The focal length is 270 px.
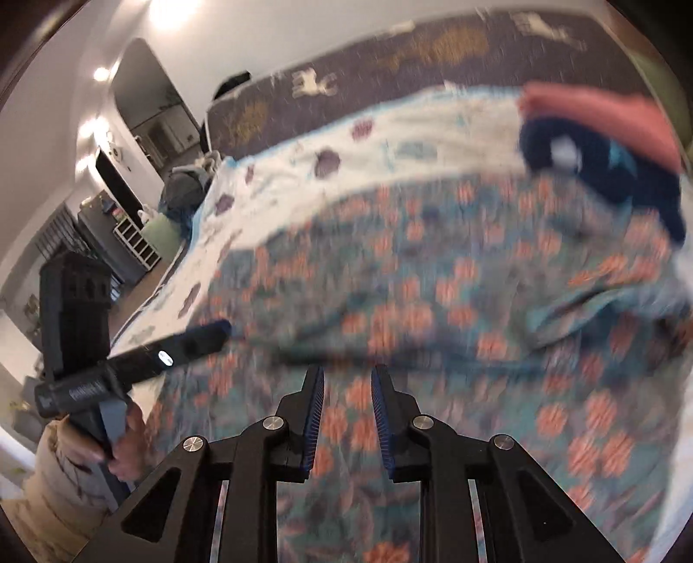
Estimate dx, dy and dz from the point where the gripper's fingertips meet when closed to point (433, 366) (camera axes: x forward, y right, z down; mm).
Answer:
(16, 48, -1)

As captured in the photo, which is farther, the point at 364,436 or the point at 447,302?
the point at 447,302

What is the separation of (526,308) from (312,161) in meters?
0.736

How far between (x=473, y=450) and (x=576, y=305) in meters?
0.122

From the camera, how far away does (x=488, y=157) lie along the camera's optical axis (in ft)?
1.436

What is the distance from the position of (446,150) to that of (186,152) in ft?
12.309

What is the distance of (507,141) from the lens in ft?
1.378

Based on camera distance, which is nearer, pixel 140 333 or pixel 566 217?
pixel 566 217

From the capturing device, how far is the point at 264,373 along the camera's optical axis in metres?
0.196

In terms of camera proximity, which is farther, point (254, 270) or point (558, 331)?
point (254, 270)

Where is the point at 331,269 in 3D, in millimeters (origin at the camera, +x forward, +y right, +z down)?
(250, -16, -33)

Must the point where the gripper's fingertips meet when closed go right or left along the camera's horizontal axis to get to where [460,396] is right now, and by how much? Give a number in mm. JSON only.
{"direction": "right", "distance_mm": 58}

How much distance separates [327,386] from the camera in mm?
164

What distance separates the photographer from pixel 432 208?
0.785 feet

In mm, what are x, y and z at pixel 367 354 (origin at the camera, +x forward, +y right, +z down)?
(167, 13, 32)

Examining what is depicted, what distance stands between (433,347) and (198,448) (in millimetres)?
129

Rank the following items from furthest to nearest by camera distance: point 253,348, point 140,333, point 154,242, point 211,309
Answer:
point 154,242 > point 140,333 > point 211,309 > point 253,348

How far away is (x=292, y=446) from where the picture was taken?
0.240 ft

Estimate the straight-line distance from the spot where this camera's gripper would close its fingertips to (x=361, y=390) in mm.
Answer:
29

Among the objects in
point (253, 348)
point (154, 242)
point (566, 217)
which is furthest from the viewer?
point (154, 242)

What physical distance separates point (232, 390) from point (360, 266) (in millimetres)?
154

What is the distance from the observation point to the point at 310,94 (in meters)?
0.816

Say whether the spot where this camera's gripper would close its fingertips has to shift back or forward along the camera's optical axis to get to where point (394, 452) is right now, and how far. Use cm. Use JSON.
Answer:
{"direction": "back", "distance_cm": 5.9}

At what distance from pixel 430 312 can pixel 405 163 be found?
1.549 feet

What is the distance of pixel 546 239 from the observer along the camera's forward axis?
15.7 centimetres

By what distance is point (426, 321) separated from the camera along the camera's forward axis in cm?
16.3

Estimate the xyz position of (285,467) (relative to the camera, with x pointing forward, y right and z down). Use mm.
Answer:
(65, -18, 47)
